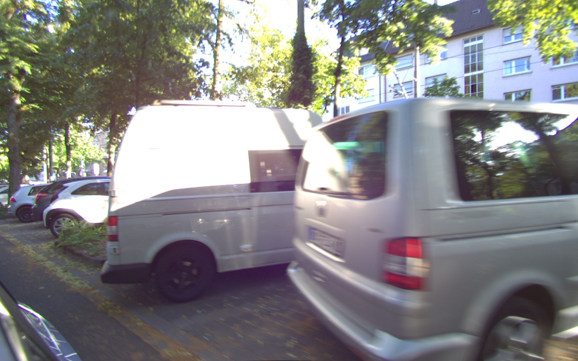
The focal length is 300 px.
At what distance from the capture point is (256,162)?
3.88m

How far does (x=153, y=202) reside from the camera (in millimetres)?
3514

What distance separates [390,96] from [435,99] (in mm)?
264

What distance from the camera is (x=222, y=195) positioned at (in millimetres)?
3743

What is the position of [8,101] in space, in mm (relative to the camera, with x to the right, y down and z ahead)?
(-15234, -4178, 16589)

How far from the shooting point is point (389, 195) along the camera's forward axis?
5.68ft

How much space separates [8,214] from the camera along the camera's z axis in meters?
11.5

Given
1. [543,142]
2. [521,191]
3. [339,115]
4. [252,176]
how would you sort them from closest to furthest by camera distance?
1. [521,191]
2. [543,142]
3. [339,115]
4. [252,176]

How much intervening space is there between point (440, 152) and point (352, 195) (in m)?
0.62

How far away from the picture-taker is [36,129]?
25634mm

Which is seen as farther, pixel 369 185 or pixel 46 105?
pixel 46 105

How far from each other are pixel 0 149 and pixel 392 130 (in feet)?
144

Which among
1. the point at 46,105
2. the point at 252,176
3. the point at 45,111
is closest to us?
the point at 252,176

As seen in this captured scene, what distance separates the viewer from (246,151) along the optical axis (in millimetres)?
3963

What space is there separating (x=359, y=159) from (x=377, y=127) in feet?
0.88

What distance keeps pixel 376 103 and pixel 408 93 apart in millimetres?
345

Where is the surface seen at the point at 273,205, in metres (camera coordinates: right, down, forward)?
(-0.14, 0.33, 3.94)

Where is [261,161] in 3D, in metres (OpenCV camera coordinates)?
(-0.30, -0.22, 3.88)

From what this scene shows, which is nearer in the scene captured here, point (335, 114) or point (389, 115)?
point (389, 115)

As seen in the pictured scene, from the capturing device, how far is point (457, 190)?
63.1 inches

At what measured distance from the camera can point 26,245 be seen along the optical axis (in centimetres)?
728

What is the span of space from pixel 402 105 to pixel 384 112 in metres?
0.12

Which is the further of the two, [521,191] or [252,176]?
[252,176]
